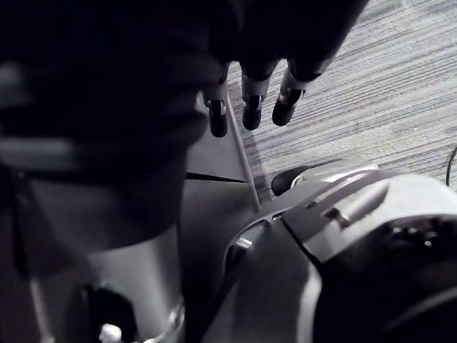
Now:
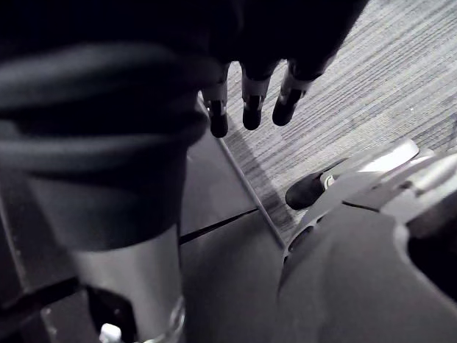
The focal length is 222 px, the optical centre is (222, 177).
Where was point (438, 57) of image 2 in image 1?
[456, 85]
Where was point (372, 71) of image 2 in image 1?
[390, 81]
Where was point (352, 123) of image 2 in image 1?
[356, 126]
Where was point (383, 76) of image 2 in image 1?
[400, 88]
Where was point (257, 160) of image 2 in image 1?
[254, 138]
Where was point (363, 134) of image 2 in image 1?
[363, 140]
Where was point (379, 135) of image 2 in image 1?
[377, 145]
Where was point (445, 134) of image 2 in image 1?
[438, 161]
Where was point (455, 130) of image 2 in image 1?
[448, 160]
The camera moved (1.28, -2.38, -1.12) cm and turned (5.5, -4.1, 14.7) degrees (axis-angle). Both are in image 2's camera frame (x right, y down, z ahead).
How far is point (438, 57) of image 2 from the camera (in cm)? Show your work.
Same point in image 1: (456, 85)
Lens distortion: too large to triangulate
Estimated depth ≈ 49.1 cm
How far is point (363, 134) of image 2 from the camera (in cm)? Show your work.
Same point in image 1: (363, 140)
Lens distortion: small
Without the rotation = (363, 140) rotated by (-5.5, 4.1, -14.7) degrees = (371, 123)
Parallax in y = 123 - 134 = -11 px
Pixels from centre = 123 - 177 = -54 px
Depth = (focal length × move down - pixels from centre × move ahead) / parallax = (222 × (-2.38) - (-54) × (-1.12)) / (-11) = (-528.36 - 60.48) / (-11) = -588.84 / (-11) = 53.5 cm
